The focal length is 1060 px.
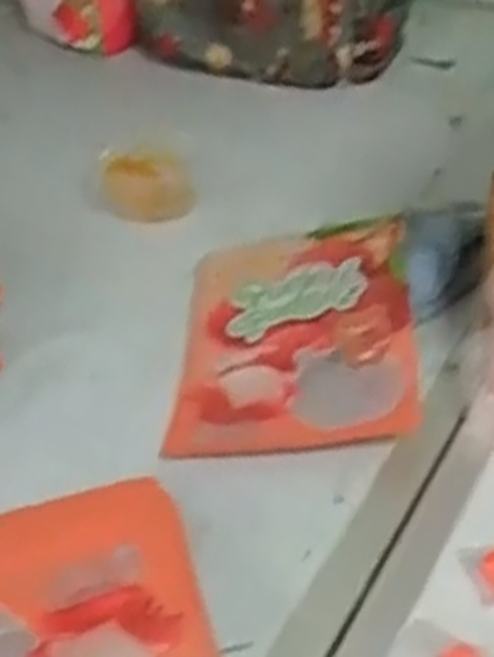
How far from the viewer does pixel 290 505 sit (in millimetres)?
610

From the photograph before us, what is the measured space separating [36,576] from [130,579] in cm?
5.4

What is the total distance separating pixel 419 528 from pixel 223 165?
0.433 metres

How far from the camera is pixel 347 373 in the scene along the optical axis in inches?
26.49

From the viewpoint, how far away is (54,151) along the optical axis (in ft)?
4.587

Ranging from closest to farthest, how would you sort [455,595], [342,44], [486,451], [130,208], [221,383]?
1. [455,595]
2. [486,451]
3. [221,383]
4. [130,208]
5. [342,44]

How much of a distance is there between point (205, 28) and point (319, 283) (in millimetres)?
432

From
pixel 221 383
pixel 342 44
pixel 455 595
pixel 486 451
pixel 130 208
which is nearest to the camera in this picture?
pixel 455 595

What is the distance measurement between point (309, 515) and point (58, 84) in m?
0.894

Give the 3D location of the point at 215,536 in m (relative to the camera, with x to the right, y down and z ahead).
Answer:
(-0.018, 0.117, 0.588)

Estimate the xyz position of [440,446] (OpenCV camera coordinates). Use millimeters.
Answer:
(117, 72, 635)

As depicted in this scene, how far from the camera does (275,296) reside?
750 millimetres

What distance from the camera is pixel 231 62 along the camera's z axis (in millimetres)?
1082

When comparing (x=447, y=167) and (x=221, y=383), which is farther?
(x=447, y=167)

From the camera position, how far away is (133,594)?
53.0 centimetres

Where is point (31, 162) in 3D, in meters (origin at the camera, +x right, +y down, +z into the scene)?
(-0.267, -0.204, 1.388)

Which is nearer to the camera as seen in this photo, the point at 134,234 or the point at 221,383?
the point at 221,383

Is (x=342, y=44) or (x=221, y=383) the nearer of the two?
(x=221, y=383)

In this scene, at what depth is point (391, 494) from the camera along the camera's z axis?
612mm

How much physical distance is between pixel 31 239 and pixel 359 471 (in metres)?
0.864

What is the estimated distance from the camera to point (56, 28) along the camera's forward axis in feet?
3.826

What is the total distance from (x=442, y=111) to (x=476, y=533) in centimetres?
52.4

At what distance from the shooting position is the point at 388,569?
563 mm
